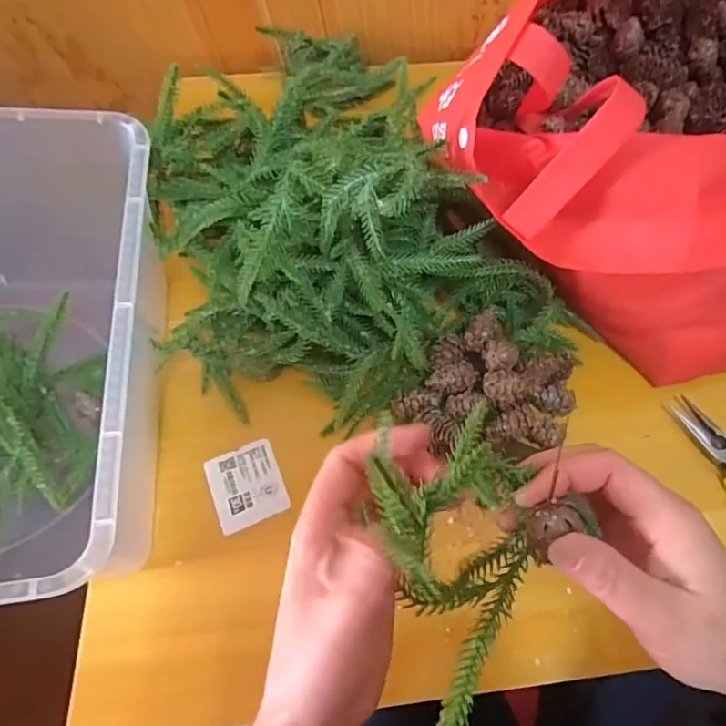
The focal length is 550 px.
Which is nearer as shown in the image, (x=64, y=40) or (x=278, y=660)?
(x=278, y=660)

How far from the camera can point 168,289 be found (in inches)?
19.94

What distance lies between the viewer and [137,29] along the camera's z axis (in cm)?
62.6

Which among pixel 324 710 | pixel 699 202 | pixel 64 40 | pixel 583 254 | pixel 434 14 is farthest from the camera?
pixel 64 40

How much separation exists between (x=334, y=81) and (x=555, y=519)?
505mm

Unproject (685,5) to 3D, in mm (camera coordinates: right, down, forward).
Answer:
(264, -290, 415)

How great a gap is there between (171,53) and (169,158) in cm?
25.3

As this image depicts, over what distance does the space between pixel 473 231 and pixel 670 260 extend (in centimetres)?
12.7

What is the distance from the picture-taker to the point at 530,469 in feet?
0.712

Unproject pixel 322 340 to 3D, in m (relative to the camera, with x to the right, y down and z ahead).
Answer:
(-0.022, -0.015, 0.402)

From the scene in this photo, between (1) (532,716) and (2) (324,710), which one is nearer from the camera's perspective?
(2) (324,710)

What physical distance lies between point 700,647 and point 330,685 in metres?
0.139

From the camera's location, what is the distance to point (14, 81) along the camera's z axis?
67.6cm

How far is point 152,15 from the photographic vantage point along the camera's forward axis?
0.612 metres

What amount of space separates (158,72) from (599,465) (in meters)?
0.653

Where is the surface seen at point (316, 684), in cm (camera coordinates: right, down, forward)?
(-1.4, 11.7, 20.3)

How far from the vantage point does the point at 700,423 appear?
0.374m

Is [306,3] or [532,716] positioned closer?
[532,716]

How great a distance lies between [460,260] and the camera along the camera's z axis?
0.369 meters

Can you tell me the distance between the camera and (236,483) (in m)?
0.426

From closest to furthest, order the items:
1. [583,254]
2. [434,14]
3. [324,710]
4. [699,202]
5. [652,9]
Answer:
[324,710] → [699,202] → [583,254] → [652,9] → [434,14]

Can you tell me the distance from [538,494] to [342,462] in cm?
8.7

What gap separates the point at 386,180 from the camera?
0.328 meters
